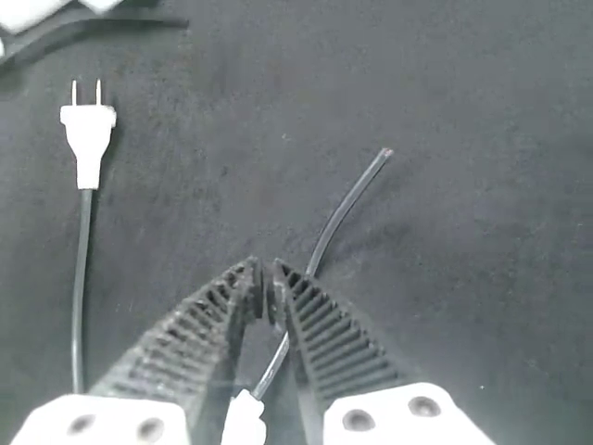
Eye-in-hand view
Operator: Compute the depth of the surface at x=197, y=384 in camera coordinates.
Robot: approx. 3.3 inches
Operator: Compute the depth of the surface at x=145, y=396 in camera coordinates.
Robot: approx. 3.2 inches
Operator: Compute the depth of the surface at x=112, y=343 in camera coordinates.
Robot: approx. 7.9 inches
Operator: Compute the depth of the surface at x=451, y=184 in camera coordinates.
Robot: approx. 8.2 inches
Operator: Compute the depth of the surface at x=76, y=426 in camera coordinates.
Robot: approx. 2.9 inches
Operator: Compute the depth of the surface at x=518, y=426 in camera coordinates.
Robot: approx. 7.4 inches
